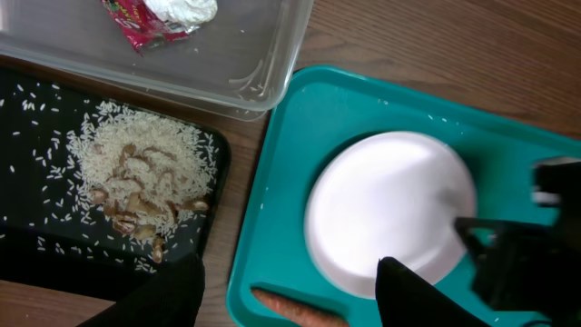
[request] Which side of the frame, left or right, is free of the red wrapper at pixel x=148, y=32?
[reply] Right
[request] Imagine arms parked at each side of the frame. Which arm, right or left, would need to stretch more to reach the black tray at pixel x=97, y=277?
[reply] Right
[request] If I put my fingers on the left side of the carrot at pixel x=287, y=309, from the camera's view, are they between the carrot at pixel x=287, y=309 and the red wrapper at pixel x=148, y=32?
[reply] Yes
